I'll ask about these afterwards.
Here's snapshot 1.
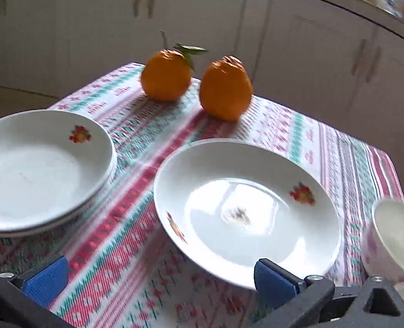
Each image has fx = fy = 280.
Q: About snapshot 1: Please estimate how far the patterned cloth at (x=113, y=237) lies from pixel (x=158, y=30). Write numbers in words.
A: nine hundred ninety-one millimetres
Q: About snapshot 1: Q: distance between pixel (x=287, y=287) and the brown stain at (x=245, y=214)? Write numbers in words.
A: one hundred ninety millimetres
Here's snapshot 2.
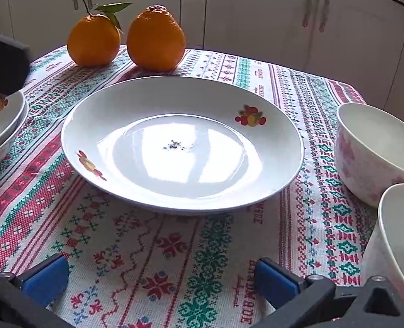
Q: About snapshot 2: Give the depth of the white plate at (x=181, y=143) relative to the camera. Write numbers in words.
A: two hundred forty-six millimetres
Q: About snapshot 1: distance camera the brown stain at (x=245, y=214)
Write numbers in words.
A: two hundred eighty-seven millimetres
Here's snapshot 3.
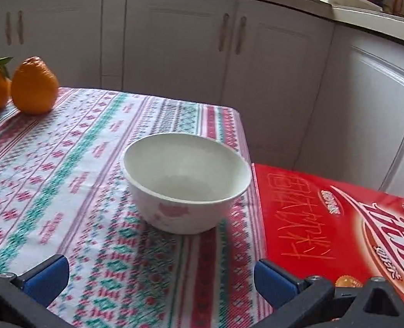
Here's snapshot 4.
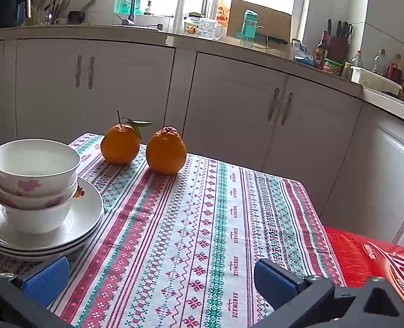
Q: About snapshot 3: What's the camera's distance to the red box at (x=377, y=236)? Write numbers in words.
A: three hundred four millimetres
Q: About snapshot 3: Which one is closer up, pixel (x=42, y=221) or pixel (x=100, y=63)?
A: pixel (x=42, y=221)
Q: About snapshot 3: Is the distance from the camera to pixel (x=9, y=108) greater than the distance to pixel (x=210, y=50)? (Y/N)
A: N
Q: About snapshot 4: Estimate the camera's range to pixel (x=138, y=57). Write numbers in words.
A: one thousand one hundred eleven millimetres
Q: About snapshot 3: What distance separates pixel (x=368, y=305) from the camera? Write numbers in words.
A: seventy-one millimetres
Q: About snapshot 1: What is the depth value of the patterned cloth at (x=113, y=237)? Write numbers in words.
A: two hundred thirty-five millimetres
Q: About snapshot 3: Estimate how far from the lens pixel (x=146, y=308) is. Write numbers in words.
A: one hundred eighty-one millimetres
